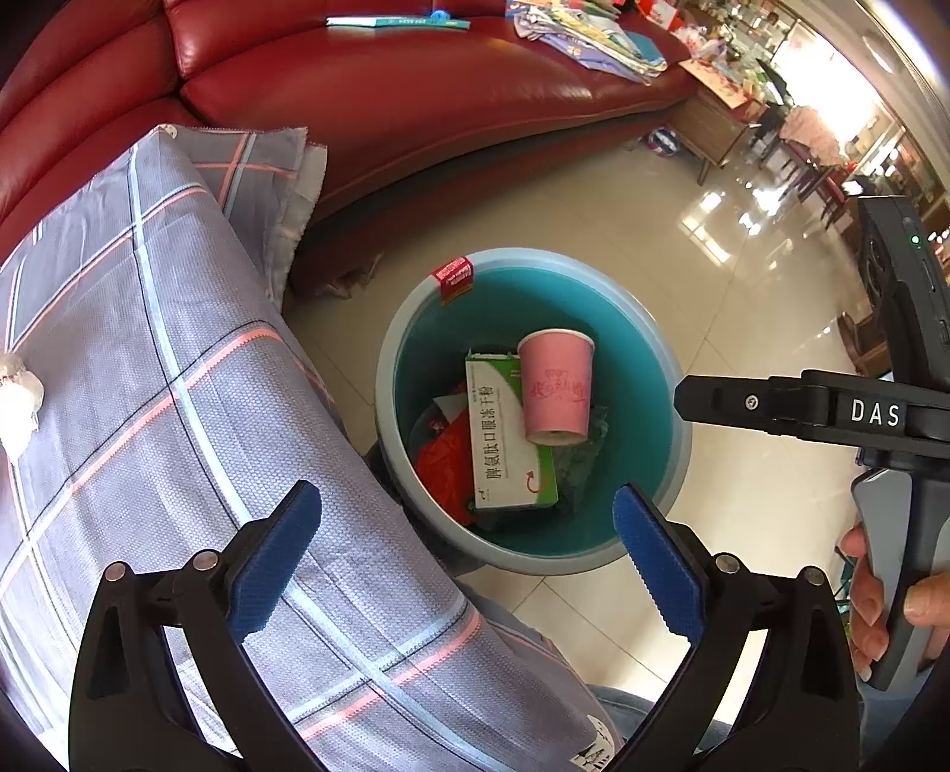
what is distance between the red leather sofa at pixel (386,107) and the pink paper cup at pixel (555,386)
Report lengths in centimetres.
About 41.6 centimetres.
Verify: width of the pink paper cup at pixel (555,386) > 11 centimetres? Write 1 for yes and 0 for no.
0
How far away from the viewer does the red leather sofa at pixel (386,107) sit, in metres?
About 0.371 metres.
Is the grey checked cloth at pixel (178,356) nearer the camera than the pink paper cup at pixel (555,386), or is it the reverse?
The grey checked cloth.
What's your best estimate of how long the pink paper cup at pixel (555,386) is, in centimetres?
About 10.1 centimetres.
